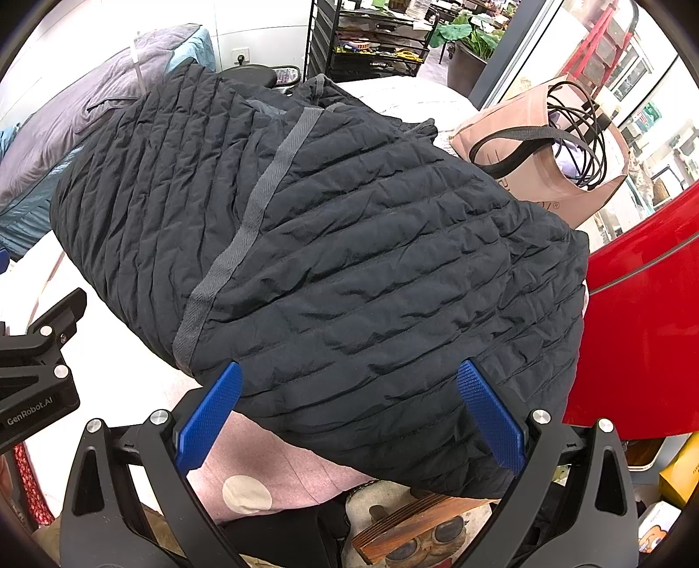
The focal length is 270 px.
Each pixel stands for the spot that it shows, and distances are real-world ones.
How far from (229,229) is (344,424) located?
0.624 feet

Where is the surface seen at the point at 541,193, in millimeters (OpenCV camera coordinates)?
(297, -133, 303)

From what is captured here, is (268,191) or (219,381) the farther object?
(268,191)

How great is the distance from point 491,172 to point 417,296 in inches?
11.15

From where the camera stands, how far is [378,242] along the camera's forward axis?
0.201 m

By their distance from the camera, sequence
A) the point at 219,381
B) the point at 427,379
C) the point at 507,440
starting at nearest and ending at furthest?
1. the point at 507,440
2. the point at 219,381
3. the point at 427,379

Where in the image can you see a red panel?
(646, 315)

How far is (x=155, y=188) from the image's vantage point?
8.71 inches

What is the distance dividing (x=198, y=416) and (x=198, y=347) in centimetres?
15.0

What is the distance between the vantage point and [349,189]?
213 millimetres

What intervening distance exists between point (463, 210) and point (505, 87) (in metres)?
1.971

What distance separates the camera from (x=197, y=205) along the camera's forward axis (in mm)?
221

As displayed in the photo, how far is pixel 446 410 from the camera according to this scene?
17.1cm

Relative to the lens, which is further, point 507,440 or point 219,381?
point 219,381

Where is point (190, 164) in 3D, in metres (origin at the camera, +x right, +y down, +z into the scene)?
(-0.171, -0.128, 0.233)

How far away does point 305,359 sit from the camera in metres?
0.185

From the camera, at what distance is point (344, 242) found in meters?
0.201

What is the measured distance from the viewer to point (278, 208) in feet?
0.687
